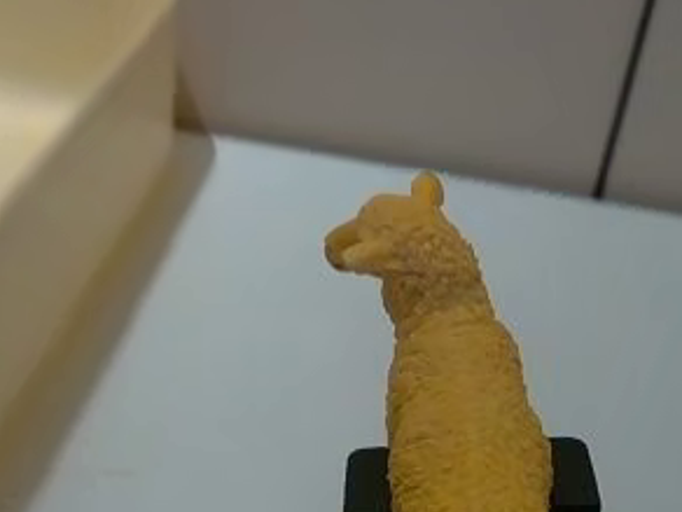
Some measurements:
(1) How much farther off is point (17, 478) than point (414, 263) (cm)? Answer in JSON.
Solution: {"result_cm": 10.1}
(2) How far away from the viewer does the yellow llama toy seen at (456, 384) sit (cm)? Answer in JSON.
Solution: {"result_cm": 16.2}
(3) For point (669, 436) and point (510, 52), whose distance to the camera is larger? Answer in JSON.
Solution: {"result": "point (510, 52)"}
(4) What's the depth to point (199, 24) (cm)? Answer in JSON.
Solution: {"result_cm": 39.4}
